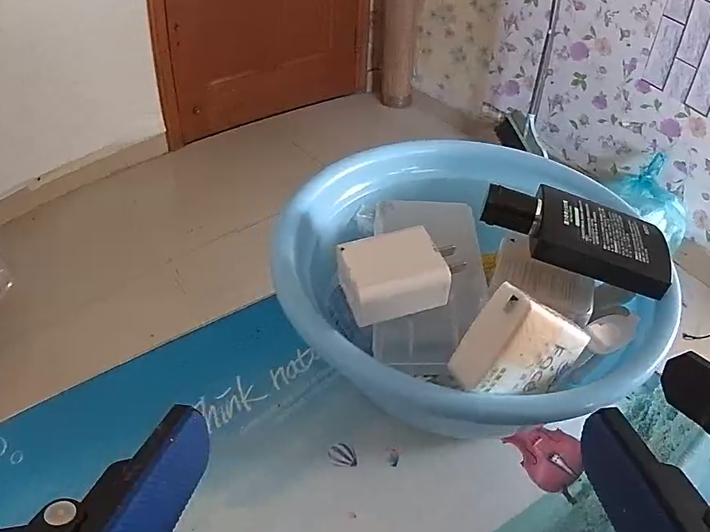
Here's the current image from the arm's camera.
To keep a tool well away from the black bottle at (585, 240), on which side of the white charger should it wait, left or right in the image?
left

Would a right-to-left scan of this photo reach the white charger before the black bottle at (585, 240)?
no

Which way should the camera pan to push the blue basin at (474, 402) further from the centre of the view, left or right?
left

